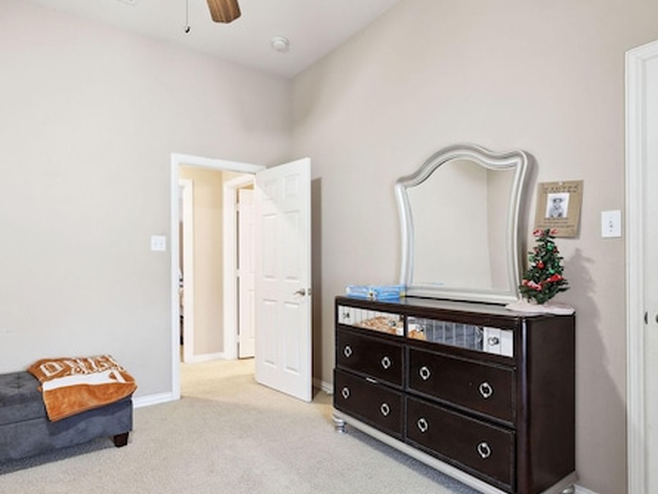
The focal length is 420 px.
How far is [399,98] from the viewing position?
3092 millimetres

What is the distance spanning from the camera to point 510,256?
7.45 ft

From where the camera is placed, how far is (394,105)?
3.14 meters

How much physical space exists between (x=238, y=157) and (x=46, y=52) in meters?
1.59

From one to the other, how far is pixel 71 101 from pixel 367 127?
7.33 feet

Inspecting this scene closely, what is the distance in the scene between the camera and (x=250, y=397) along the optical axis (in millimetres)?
3587

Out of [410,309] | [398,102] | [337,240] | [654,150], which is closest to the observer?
[654,150]

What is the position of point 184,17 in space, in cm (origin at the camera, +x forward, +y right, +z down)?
(327, -109, -173)

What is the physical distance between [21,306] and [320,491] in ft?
7.95

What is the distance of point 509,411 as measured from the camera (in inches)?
71.4

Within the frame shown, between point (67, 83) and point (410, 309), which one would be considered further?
point (67, 83)

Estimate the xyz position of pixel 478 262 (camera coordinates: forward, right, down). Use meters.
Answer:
(2.46, 0.87, 0.09)

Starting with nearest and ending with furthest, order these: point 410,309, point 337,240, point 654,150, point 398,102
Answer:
1. point 654,150
2. point 410,309
3. point 398,102
4. point 337,240

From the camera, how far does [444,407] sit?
2.10m

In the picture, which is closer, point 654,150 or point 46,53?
point 654,150

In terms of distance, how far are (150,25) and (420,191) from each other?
2.48m

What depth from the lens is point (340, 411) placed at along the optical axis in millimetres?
2800

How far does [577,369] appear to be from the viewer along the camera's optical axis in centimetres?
203

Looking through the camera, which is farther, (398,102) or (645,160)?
(398,102)

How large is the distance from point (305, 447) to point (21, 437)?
1.61 m

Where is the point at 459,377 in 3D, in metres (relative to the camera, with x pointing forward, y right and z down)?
(2.04, 0.63, 0.64)

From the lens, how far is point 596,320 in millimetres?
1983

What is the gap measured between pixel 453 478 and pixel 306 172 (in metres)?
2.42
